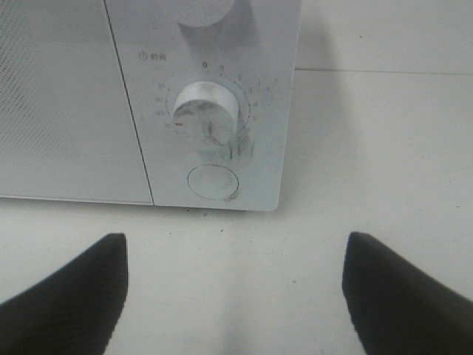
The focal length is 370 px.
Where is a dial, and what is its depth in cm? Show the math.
Pixel: (205, 112)
Opposite edges: (200, 149), (210, 82)
Apparent span = sqrt((210 - 200)^2 + (149 - 82)^2) = 68 px
Physical span ≈ 3.9 cm
Depth = focal length * physical span / apparent span = 370 * 3.9 / 68 = 21.2 cm
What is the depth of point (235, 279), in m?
0.254
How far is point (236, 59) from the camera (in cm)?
19.1
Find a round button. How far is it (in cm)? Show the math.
Pixel: (211, 181)
Opposite edges: (188, 182), (238, 182)
Apparent span = 238 - 188 = 50 px
Physical span ≈ 3.5 cm
Depth = focal length * physical span / apparent span = 370 * 3.5 / 50 = 25.9 cm
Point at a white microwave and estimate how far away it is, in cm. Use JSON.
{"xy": [137, 101], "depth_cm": 21.5}
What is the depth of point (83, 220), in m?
0.292
